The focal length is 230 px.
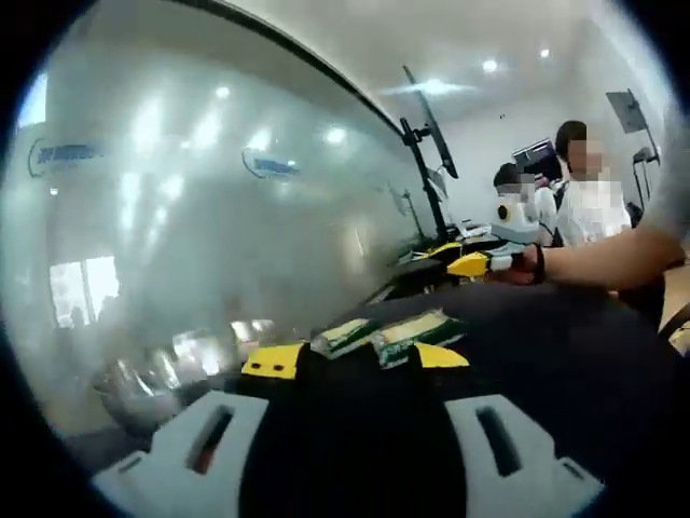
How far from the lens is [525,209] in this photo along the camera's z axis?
0.861ft

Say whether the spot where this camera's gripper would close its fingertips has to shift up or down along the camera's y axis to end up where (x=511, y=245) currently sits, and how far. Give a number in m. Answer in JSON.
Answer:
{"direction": "up", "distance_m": 0.061}

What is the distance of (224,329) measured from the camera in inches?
16.02

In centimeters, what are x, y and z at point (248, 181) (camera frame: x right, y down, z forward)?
(-29.0, -19.9, 57.4)

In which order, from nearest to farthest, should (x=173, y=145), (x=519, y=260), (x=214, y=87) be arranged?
(x=519, y=260) < (x=173, y=145) < (x=214, y=87)

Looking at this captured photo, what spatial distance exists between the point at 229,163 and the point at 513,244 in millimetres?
672

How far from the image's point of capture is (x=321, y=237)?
2.565 ft

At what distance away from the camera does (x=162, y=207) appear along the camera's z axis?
0.35m

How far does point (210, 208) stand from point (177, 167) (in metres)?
0.14

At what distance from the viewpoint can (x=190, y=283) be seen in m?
0.37

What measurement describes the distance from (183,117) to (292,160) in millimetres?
433

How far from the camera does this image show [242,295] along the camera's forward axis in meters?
0.47

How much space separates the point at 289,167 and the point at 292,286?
414 millimetres

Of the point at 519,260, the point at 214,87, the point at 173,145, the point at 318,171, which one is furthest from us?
the point at 318,171

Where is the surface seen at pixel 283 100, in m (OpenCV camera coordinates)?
(-0.303, -0.670, 0.813)

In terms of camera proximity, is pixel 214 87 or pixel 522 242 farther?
pixel 214 87

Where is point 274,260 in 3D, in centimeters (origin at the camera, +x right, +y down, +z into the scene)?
(-20.5, 2.0, 58.2)

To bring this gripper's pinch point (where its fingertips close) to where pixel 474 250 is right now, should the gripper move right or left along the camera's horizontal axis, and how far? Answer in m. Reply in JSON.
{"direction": "right", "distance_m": 0.188}

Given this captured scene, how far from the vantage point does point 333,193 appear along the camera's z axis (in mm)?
931

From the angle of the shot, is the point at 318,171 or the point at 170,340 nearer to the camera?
the point at 170,340

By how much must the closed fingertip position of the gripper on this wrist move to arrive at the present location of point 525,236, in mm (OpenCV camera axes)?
(259, -74, 140)

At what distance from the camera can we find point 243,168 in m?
0.57

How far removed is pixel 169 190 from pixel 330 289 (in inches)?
21.91

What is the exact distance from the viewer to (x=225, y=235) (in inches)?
18.70

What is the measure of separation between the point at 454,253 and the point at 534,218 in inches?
5.75

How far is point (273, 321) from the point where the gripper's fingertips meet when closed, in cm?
45.1

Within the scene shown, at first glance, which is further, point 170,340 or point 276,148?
point 276,148
